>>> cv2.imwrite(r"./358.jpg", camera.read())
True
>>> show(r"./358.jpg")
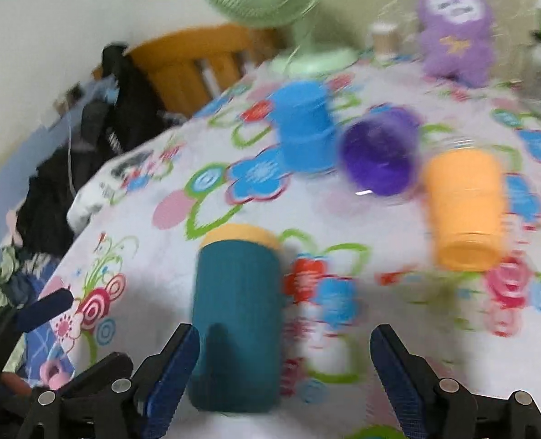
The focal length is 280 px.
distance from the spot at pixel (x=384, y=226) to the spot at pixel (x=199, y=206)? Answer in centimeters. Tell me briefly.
approx 18.7 centimetres
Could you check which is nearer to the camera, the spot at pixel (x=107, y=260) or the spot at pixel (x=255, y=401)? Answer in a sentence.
That would be the spot at pixel (x=255, y=401).
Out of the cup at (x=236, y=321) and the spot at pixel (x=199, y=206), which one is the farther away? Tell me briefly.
The spot at pixel (x=199, y=206), by depth.
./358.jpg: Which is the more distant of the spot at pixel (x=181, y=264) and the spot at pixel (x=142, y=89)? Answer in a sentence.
The spot at pixel (x=142, y=89) is farther.
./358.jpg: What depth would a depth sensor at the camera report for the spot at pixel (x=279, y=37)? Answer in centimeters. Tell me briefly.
About 58.3 centimetres from the camera.
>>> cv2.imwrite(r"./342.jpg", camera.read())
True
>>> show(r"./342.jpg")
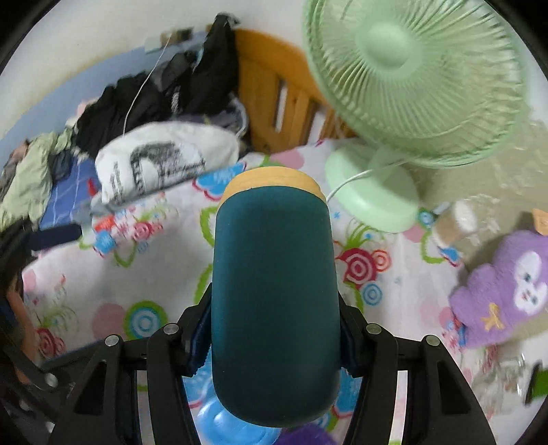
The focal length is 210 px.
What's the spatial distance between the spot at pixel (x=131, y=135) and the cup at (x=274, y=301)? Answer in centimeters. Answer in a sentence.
I get 61.5 centimetres.
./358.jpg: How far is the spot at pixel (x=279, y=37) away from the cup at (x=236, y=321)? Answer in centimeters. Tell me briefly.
Looks like 67.3 centimetres.
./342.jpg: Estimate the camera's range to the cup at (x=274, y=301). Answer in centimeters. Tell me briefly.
Looks like 6.9 centimetres.
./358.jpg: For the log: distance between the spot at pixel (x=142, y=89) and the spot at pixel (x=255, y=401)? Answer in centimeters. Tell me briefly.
approx 101.7 centimetres
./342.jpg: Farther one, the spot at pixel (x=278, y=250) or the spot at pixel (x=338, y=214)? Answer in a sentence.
The spot at pixel (x=338, y=214) lies farther out.
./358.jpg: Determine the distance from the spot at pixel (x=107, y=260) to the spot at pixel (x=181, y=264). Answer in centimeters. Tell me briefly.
About 11.4 centimetres, straight-line.
